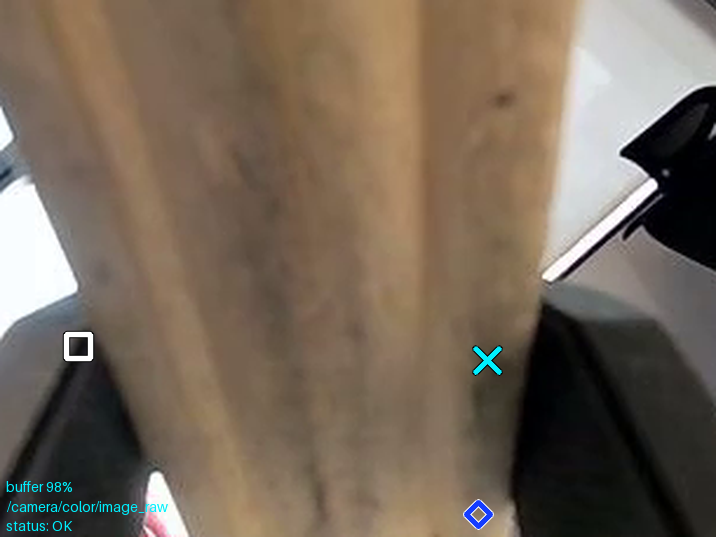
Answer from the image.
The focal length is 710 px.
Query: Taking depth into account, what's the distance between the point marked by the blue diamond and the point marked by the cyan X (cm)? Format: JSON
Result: {"estimate_cm": 2.4}
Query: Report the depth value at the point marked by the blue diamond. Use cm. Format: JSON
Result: {"estimate_cm": 8.6}
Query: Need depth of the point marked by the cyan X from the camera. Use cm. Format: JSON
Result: {"estimate_cm": 7.3}
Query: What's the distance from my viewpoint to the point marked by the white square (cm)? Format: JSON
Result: {"estimate_cm": 6.8}
